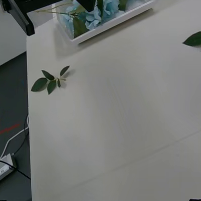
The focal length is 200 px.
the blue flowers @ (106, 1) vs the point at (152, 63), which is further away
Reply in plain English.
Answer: For the blue flowers @ (106, 1) versus the point at (152, 63), the deeper object is the blue flowers @ (106, 1).
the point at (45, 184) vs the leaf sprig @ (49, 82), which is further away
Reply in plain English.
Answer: For the point at (45, 184) versus the leaf sprig @ (49, 82), the deeper object is the leaf sprig @ (49, 82).
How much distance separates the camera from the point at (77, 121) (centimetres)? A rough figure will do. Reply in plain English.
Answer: Seen from the camera, the point at (77, 121) lies at a depth of 53 cm.
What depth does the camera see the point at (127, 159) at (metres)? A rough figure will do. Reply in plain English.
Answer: From where the picture was taken, the point at (127, 159) is about 0.41 m away.
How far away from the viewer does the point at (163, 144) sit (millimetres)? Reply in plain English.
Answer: In camera coordinates, the point at (163, 144) has a depth of 407 mm.
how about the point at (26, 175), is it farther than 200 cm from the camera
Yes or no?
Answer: no
